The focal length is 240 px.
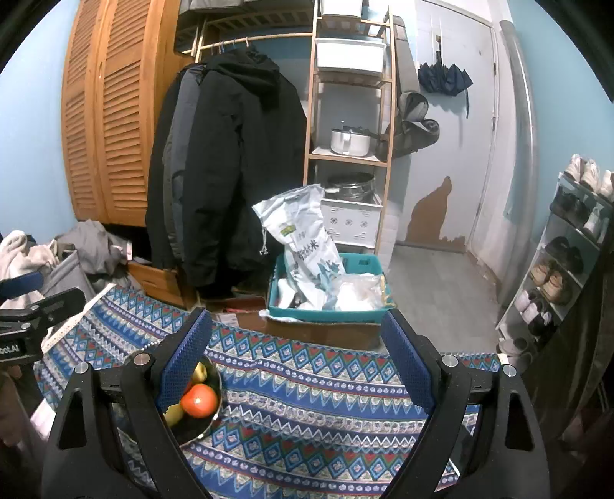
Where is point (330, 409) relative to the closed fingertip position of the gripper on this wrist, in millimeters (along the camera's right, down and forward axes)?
(60, 256, 226)

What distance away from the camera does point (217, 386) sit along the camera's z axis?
34.7cm

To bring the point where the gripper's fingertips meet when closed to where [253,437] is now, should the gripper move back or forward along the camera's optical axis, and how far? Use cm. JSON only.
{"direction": "forward", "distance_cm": 15.5}

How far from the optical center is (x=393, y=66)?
58.5 cm

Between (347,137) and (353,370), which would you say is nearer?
(353,370)

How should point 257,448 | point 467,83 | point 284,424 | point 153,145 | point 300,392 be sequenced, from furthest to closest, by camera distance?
point 467,83 → point 153,145 → point 300,392 → point 284,424 → point 257,448

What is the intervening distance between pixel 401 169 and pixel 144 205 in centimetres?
112.4

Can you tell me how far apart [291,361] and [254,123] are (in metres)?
0.629

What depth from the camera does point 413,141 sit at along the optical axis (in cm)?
72.0

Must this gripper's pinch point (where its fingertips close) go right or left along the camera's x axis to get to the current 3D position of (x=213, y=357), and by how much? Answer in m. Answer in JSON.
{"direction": "left", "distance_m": 0.180}

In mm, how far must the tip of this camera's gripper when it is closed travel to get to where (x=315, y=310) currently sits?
487

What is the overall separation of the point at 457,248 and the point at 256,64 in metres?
1.845

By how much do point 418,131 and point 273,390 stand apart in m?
0.857

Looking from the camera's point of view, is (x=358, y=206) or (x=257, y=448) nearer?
(x=257, y=448)

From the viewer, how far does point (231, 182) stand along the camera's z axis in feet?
2.061

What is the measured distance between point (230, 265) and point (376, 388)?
603mm

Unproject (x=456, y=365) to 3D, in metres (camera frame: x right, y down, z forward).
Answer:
(0.058, 0.043, 0.064)

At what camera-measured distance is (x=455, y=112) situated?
113.4 centimetres

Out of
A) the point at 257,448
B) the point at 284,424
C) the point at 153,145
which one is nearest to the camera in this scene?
the point at 257,448

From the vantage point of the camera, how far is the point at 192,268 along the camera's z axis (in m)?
0.684

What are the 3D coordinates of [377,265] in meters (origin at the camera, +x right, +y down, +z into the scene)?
(0.274, 0.056, 0.770)

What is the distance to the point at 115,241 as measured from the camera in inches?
35.36

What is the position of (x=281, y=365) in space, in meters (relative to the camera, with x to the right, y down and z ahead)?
(-0.029, 0.224, 0.416)

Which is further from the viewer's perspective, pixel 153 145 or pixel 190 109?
pixel 153 145

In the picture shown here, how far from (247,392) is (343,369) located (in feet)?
0.630

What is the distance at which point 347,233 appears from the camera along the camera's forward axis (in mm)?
829

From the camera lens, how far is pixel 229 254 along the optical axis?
30.57 inches
